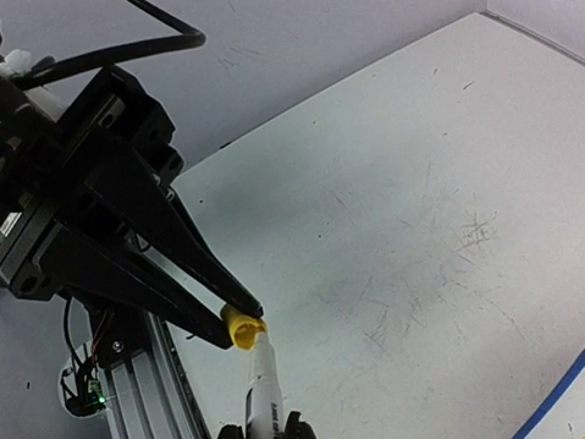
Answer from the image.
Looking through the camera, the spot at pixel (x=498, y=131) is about 50 centimeters away.
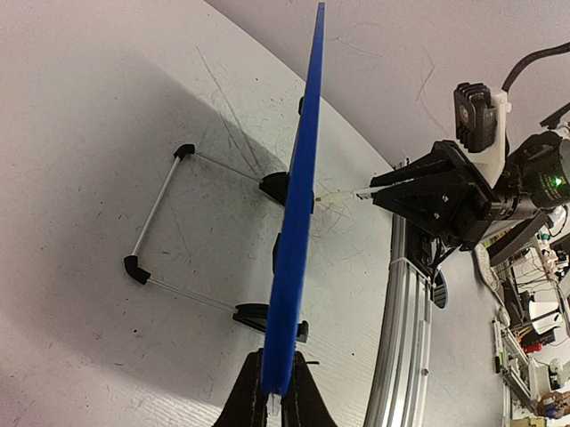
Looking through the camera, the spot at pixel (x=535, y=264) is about 260 centimeters away.
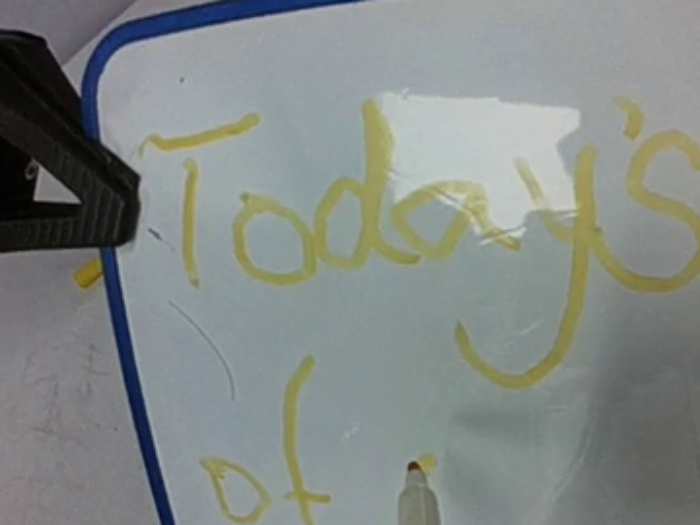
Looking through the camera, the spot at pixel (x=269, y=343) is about 17 centimeters away.
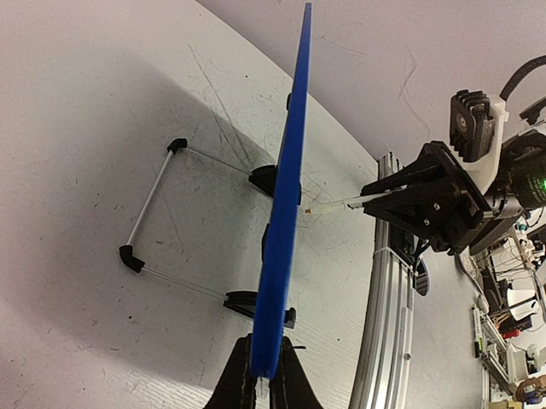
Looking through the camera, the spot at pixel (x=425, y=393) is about 36 centimeters away.
